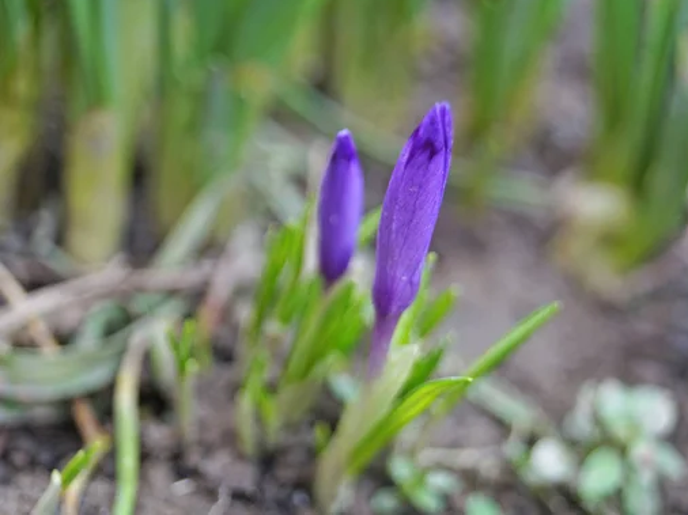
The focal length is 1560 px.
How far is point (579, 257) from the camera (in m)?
0.33
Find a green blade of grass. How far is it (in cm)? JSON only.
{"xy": [403, 417], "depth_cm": 23.4}
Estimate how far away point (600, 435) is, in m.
0.27
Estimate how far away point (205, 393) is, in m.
0.27
